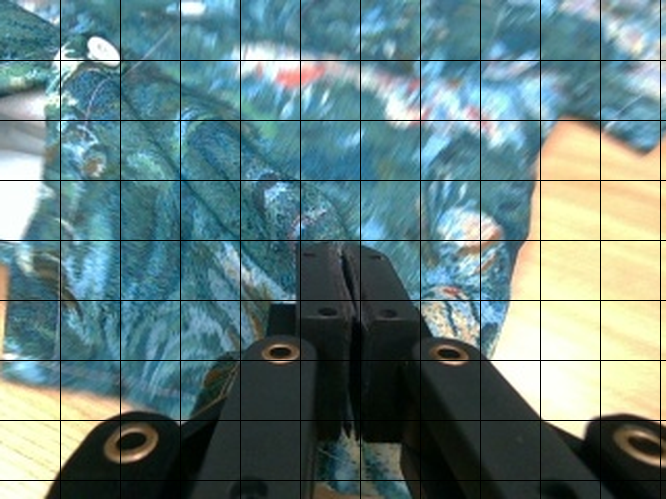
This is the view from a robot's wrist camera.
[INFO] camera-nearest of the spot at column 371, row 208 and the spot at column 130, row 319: The spot at column 130, row 319
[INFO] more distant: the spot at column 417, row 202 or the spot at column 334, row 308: The spot at column 417, row 202
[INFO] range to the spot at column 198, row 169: 15 cm
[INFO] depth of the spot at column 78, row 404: 12 cm
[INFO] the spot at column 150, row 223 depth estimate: 13 cm
